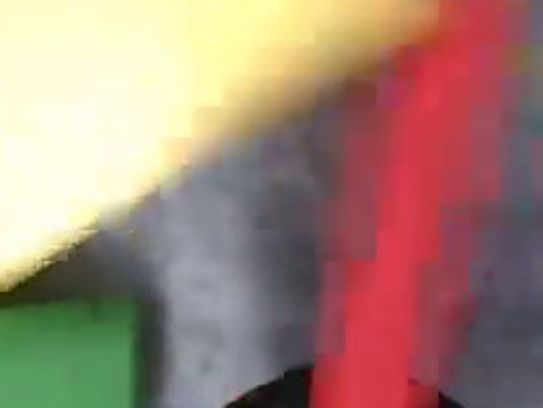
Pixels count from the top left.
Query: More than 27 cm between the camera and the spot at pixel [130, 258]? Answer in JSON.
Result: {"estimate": false}
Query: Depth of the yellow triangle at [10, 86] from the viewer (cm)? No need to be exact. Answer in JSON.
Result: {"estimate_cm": 9}
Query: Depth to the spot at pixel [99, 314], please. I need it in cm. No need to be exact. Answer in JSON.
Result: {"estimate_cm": 11}
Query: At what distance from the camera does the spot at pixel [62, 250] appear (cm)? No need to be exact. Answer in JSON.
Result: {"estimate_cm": 12}
